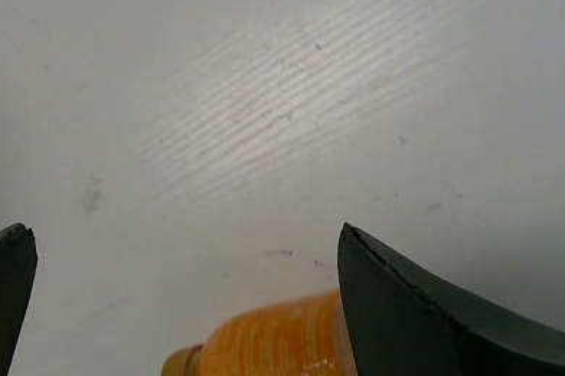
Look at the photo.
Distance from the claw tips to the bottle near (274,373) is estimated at 12.4 cm.
